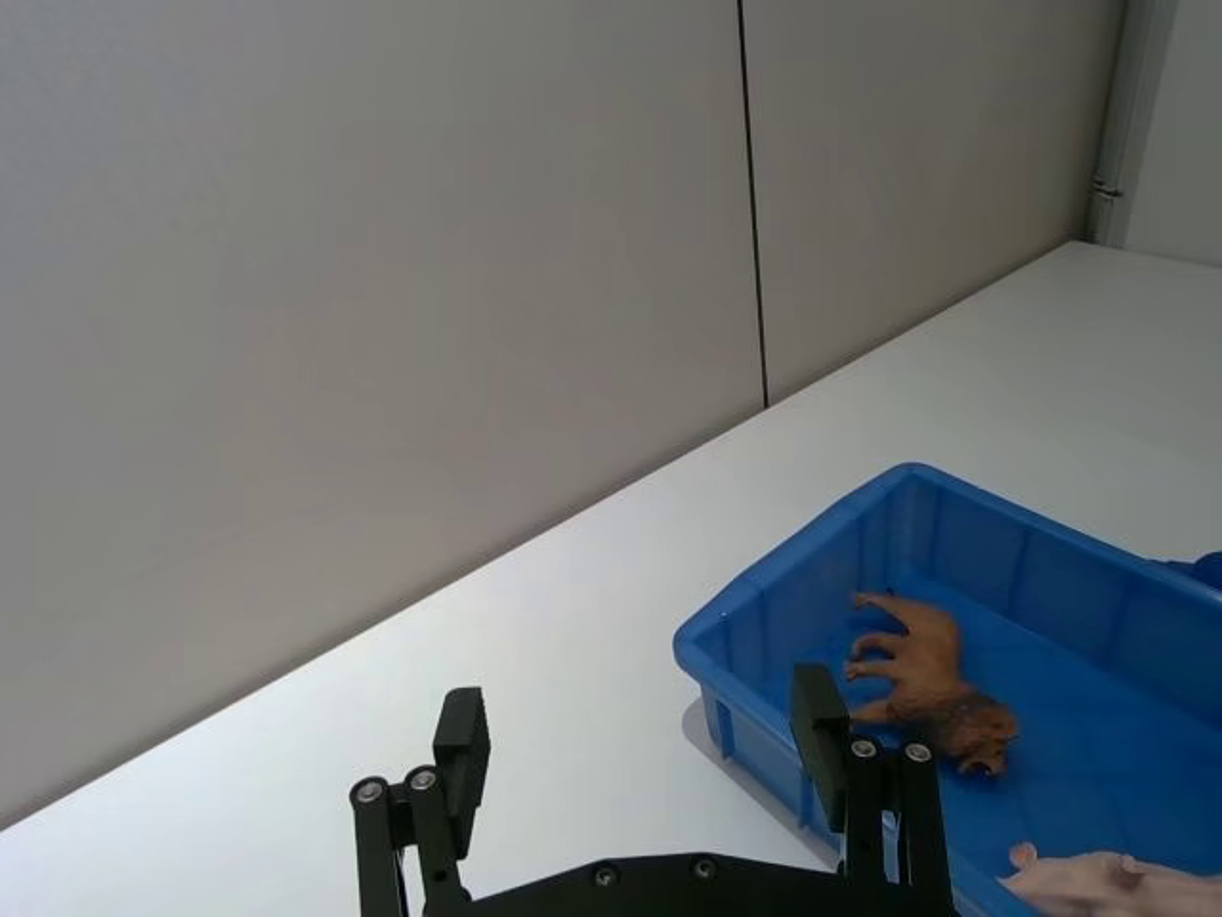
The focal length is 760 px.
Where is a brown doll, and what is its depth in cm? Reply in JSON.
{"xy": [961, 721], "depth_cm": 30.9}
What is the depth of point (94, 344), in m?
0.325
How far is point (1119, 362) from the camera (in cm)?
56.8
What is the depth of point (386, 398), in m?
0.413
